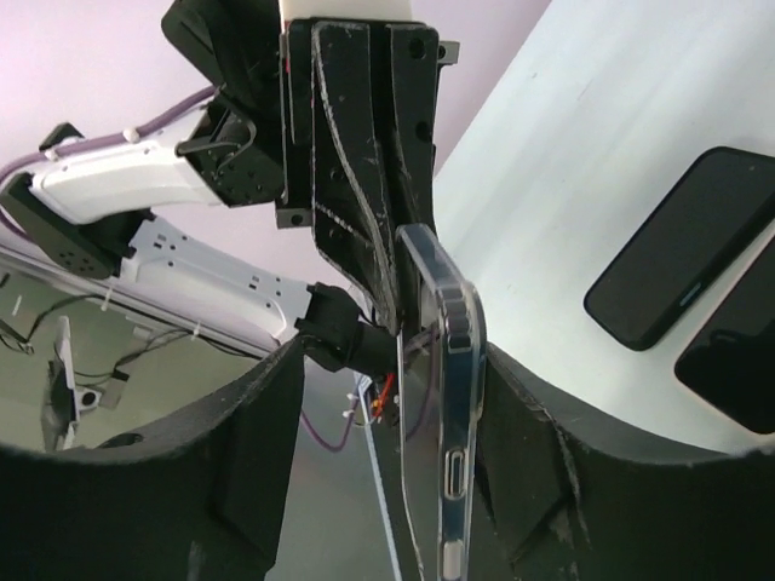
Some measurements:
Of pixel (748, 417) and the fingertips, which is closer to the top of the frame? the fingertips
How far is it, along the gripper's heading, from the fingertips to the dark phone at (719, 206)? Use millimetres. 161
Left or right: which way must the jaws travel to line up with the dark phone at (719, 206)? right
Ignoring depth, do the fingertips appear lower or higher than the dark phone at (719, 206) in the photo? lower
